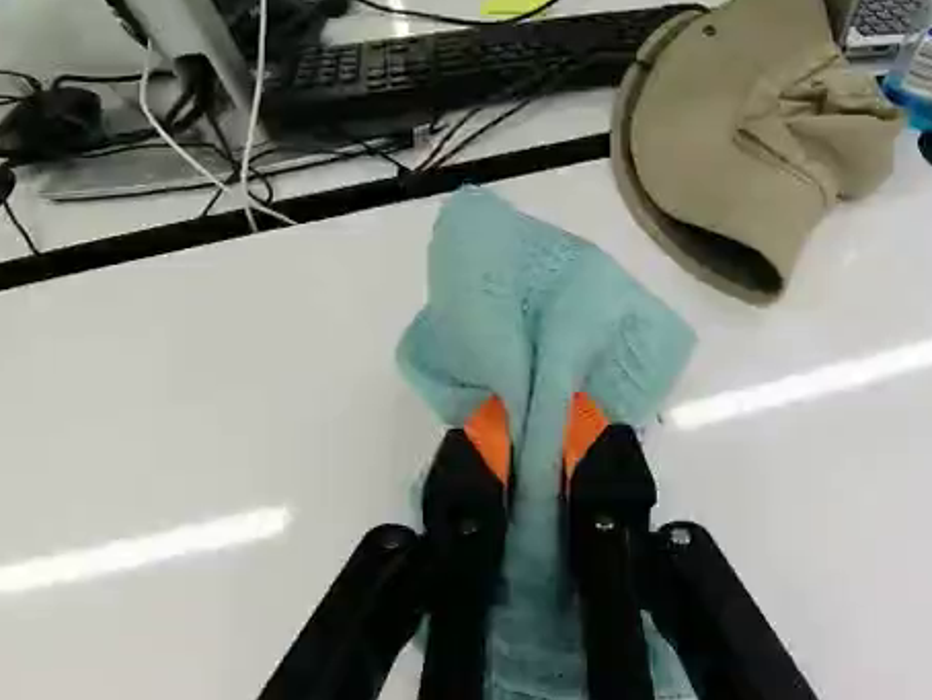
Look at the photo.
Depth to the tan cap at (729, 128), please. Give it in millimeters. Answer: Roughly 378 mm from the viewpoint.
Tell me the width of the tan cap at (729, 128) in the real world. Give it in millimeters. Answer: Approximately 214 mm.
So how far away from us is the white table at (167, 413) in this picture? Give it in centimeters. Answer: 28.4 cm or so.
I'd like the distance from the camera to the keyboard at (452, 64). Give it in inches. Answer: The keyboard at (452, 64) sits about 16.9 in away.
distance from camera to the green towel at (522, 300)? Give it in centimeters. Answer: The depth is 16.0 cm.
